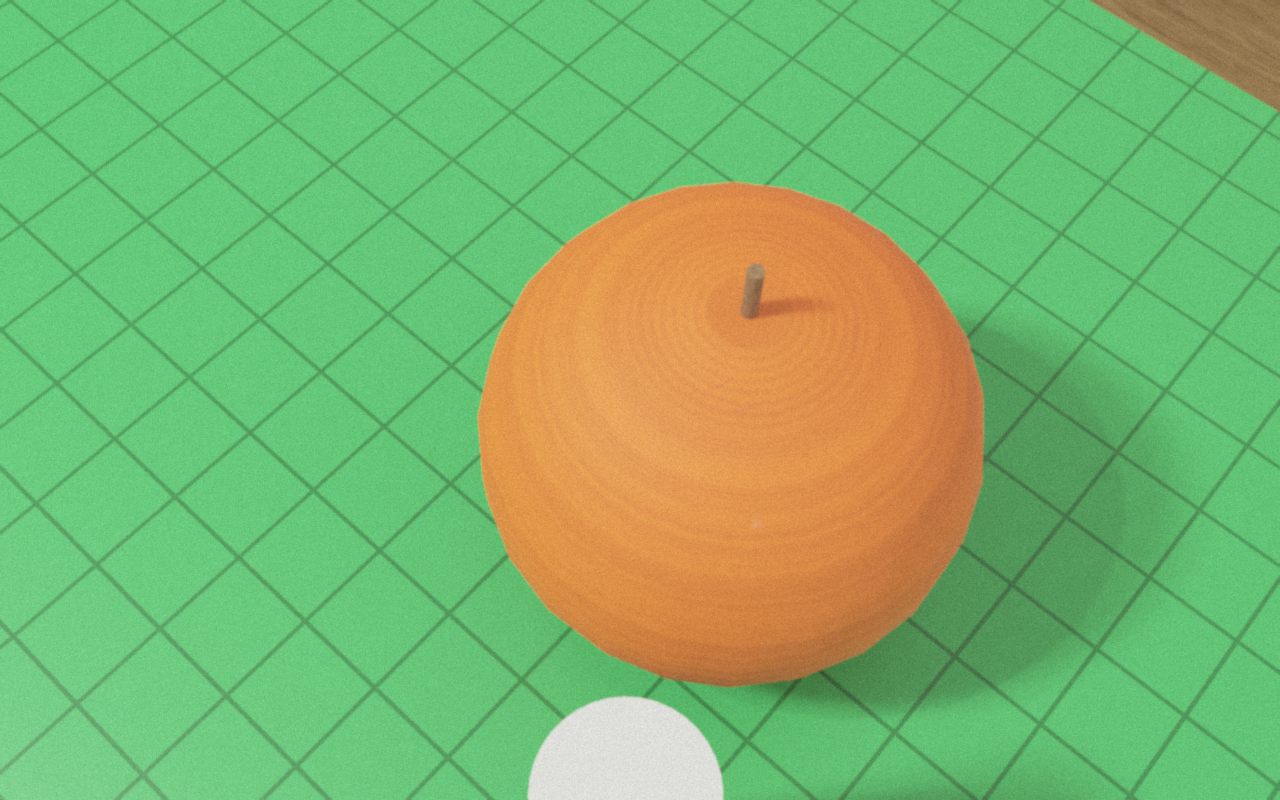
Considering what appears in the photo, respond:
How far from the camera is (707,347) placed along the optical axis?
0.18 m

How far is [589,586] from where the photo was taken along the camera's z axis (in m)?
0.19

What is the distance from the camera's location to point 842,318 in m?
0.18

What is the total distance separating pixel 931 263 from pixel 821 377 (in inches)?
4.24

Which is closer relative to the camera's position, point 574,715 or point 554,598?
point 574,715

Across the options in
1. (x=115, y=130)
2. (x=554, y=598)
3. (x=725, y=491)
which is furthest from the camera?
(x=115, y=130)

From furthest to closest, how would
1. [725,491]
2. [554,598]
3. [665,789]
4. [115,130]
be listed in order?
[115,130]
[554,598]
[725,491]
[665,789]

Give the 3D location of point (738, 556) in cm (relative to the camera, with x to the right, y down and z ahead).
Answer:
(1.3, 2.1, 17.8)

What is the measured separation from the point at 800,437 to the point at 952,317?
3.9 cm

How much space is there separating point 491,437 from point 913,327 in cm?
6.5

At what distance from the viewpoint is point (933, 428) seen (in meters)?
0.18

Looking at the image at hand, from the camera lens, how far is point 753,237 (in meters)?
0.19

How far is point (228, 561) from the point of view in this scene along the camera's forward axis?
0.24 meters

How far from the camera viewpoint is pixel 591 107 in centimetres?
29.5

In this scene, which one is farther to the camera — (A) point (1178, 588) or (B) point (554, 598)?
(A) point (1178, 588)

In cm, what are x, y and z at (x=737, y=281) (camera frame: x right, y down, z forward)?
(1.4, -1.7, 18.4)

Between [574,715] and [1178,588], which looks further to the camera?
[1178,588]

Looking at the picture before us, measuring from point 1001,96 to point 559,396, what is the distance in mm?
163

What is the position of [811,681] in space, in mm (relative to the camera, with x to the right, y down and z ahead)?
(31, 50, 234)

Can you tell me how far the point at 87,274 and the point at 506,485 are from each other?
12.9 centimetres

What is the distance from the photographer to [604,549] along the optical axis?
7.21 inches

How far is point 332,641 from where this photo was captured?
23.6cm
